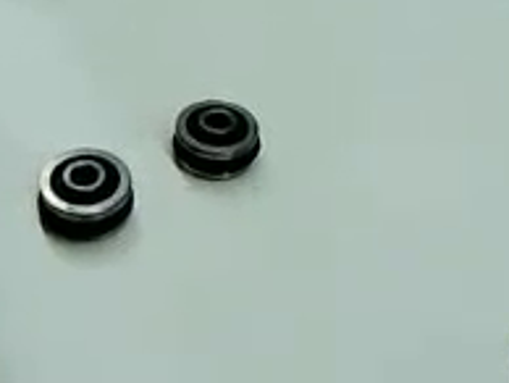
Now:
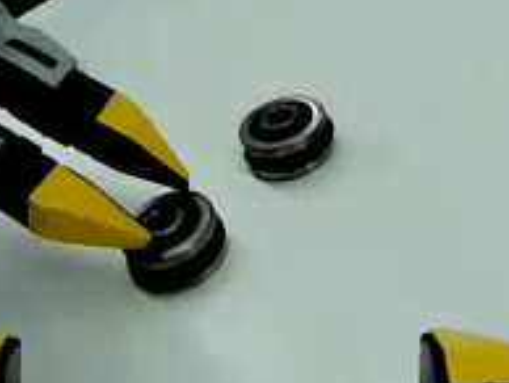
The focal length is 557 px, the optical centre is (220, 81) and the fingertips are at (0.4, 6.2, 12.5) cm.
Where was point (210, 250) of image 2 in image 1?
[115, 218]
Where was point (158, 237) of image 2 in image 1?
[76, 189]
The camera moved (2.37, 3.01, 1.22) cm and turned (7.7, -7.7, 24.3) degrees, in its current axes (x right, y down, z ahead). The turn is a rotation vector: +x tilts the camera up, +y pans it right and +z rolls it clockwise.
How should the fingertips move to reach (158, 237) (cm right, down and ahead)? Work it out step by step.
In image 1: (76, 189)
Lens distortion: small
With the camera's turn undone = (76, 189) rotated by (-7.7, 7.7, -24.3) degrees = (221, 300)
Disparity in x = 221 - 158 = 63 px
Pixels from centre = 221 - 220 = 1 px
Depth = (focal length · move right - pixels from centre · move ahead) / disparity = (557 · 2.37 - 1 · 1.22) / 63 = (1320.09 - 1.22) / 63 = 1318.87 / 63 = 20.9 cm
Right of the camera ≈ -2.4 cm
Down from the camera ≈ 6.1 cm
Offset = (right, down, depth) - fingertips = (-2.4, 6.1, 20.9) - (0.4, 6.2, 12.5) = (-2.8, -0.1, 8.4) cm
Between the fingers? no
